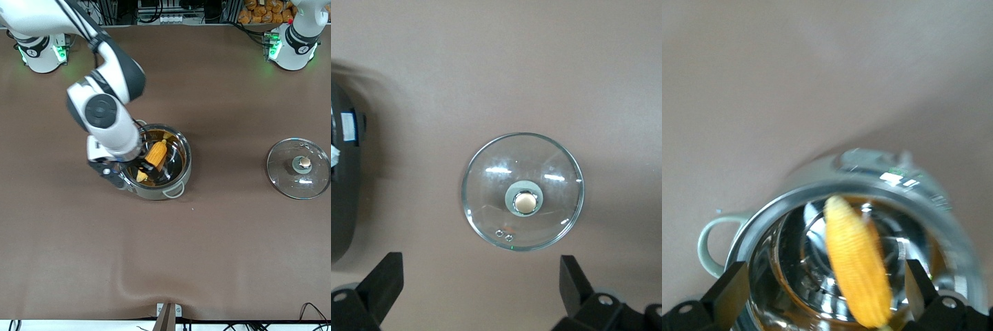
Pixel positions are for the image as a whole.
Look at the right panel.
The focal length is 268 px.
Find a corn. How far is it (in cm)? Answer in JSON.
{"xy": [858, 265], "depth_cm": 26.4}
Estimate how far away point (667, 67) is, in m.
0.343
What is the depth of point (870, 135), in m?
0.341
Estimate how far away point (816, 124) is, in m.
0.344
